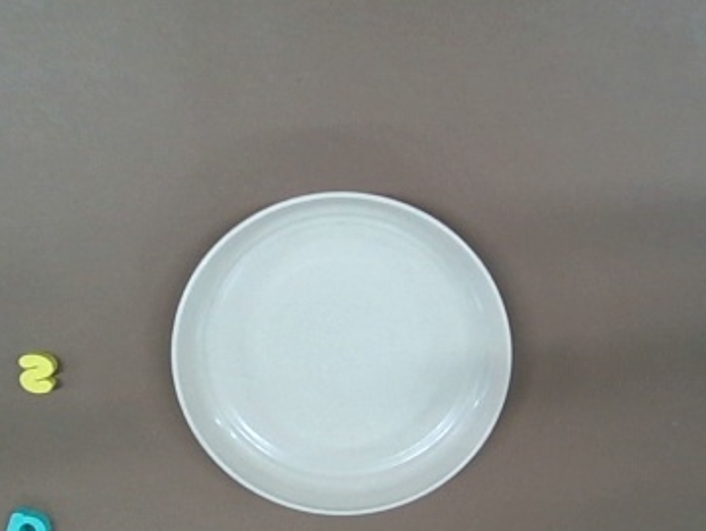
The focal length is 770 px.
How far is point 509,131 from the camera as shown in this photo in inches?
17.34

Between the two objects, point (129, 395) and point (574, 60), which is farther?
point (129, 395)

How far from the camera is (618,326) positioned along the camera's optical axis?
18.15 inches

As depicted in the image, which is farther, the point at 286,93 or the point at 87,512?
the point at 87,512

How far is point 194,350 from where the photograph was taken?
0.452 metres

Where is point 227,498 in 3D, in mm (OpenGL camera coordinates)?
(-81, -151, -487)

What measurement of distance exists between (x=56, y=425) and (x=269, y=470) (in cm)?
13.7

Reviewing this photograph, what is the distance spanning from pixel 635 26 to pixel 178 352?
0.317 metres

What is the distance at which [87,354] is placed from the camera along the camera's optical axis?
1.541ft

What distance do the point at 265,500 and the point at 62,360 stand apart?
0.153 m

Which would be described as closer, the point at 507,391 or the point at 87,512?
the point at 507,391

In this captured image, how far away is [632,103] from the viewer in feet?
1.430

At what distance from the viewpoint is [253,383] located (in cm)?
46.7

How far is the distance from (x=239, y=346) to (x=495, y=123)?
199 millimetres

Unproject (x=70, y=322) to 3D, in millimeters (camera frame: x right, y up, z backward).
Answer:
(-170, -35, -466)

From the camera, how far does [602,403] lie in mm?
470

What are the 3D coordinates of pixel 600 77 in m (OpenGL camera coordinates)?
(0.140, 0.105, -0.434)

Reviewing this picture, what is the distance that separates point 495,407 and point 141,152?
253 mm

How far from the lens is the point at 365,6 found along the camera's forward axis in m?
0.429

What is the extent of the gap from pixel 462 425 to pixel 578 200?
15.2 centimetres

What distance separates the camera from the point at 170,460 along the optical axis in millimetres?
482
